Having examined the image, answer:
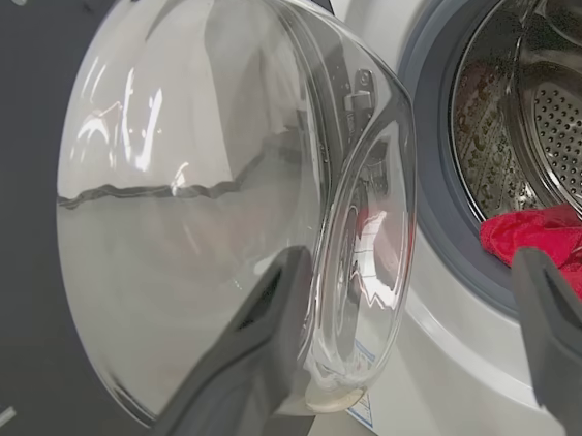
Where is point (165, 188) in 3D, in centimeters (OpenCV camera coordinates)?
(-5.6, -1.4, 24.6)

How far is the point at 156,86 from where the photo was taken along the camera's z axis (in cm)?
24.7

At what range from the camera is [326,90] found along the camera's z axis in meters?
0.31

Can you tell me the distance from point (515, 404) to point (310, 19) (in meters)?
0.40

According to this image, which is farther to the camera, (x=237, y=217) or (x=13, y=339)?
(x=237, y=217)

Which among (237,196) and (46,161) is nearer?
(46,161)

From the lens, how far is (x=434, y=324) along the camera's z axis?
54.9 cm

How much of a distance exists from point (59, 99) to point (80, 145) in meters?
0.02

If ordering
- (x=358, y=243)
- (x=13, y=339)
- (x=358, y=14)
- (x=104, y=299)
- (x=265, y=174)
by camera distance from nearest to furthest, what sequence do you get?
(x=13, y=339)
(x=104, y=299)
(x=265, y=174)
(x=358, y=243)
(x=358, y=14)

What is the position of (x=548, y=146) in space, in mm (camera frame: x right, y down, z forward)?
(413, -119, 761)

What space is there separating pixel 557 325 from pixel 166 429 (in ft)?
0.20

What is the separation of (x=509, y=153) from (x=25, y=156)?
71.8cm

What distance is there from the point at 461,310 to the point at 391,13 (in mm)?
310

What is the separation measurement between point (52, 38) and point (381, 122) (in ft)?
0.65

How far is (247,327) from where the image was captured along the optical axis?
9.0 cm

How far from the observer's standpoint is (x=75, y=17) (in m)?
0.23

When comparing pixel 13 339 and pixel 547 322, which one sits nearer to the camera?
pixel 547 322

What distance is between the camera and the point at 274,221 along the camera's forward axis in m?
0.28

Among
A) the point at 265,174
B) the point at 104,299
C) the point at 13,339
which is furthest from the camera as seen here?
the point at 265,174

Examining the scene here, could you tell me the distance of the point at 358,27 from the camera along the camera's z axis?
1.678 ft

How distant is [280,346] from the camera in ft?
0.29

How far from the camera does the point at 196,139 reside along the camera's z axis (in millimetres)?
255

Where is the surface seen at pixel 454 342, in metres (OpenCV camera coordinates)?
(0.175, 0.136, 0.530)
